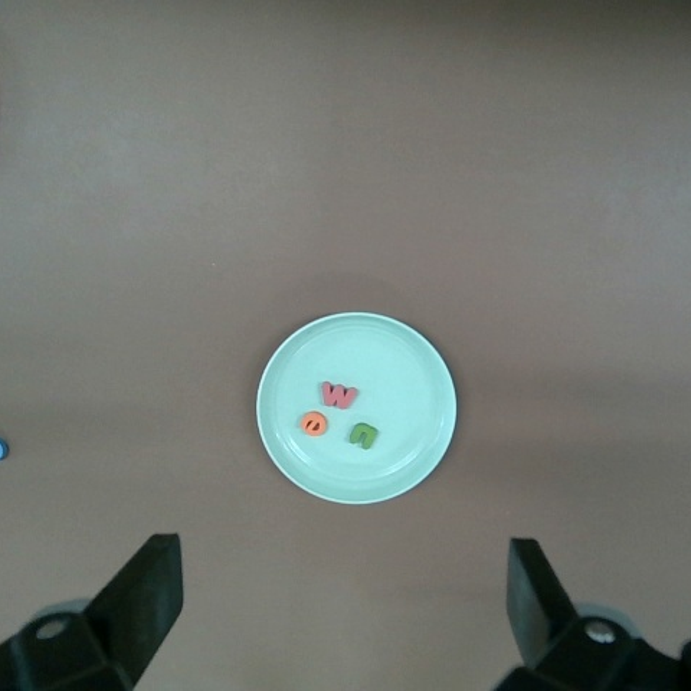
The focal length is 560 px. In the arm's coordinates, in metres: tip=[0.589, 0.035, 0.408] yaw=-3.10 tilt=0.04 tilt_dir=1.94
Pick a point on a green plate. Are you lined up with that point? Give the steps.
Green plate: pixel (356, 408)
Going straight down, the gripper lands at: (367, 347)
Gap right in the image ≈ -0.013 m
Gap up in the image ≈ -0.064 m
Image right, in the arm's axes = (cos(yaw), sin(yaw)) = (cos(-3.10), sin(-3.10)) = (-0.999, -0.042)
Image up, in the arm's axes = (-sin(yaw), cos(yaw)) = (0.042, -0.999)
Move = gap right × image right + gap up × image up = -0.013 × (-0.999, -0.042) + (-0.064) × (0.042, -0.999) = (0.010, 0.064) m
New position = tip + move = (0.589, 0.035) + (0.010, 0.064) = (0.599, 0.099) m
Distance to move = √(0.010² + 0.064²) = 0.065 m
Lined up (within 0.02 m)? 0.065 ≥ 0.02, so no
